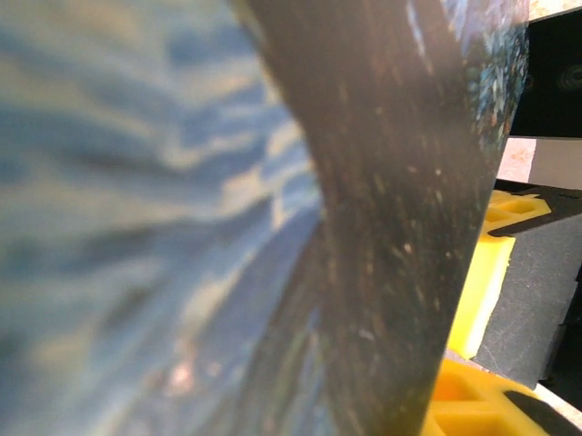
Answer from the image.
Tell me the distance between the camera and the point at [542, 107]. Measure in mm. 133 mm
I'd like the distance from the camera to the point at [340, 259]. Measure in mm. 37 mm
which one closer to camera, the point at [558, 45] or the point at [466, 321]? the point at [466, 321]
